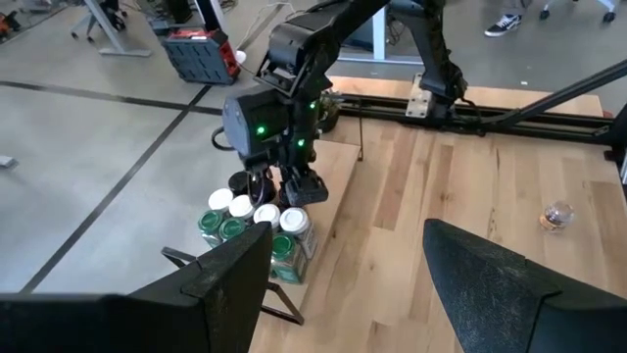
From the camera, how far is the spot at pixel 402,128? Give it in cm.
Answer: 82.6cm.
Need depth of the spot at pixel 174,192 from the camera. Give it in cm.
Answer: 189.1cm.
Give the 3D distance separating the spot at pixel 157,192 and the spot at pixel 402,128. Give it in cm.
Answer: 162.2cm.
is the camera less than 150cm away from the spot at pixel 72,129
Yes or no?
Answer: No.
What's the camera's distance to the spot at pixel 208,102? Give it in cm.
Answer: 245.7cm.
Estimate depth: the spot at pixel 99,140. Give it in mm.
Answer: 2346mm.
